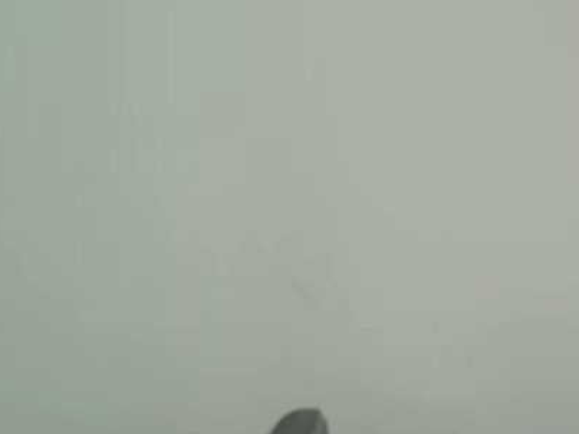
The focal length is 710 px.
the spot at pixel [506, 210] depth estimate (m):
0.625
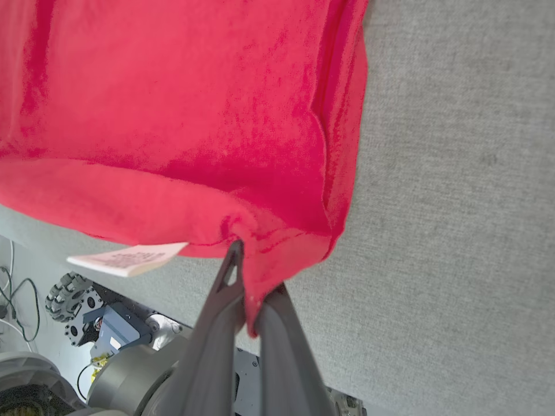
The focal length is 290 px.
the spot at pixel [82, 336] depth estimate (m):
0.590
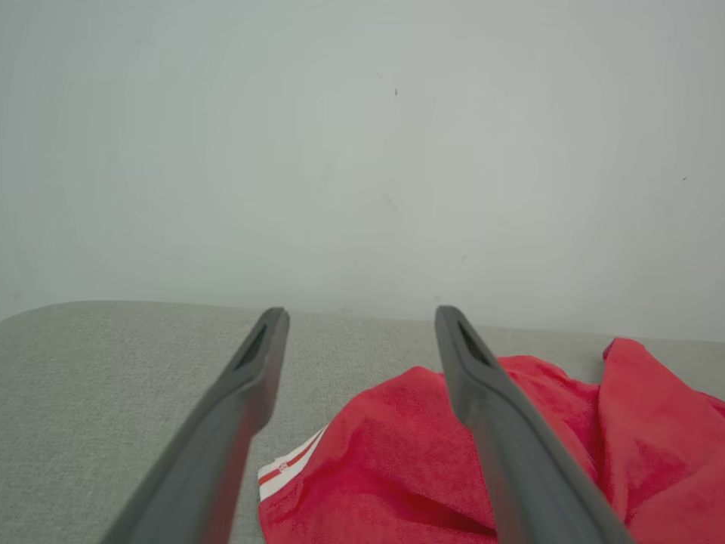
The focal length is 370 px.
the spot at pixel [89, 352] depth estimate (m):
0.303
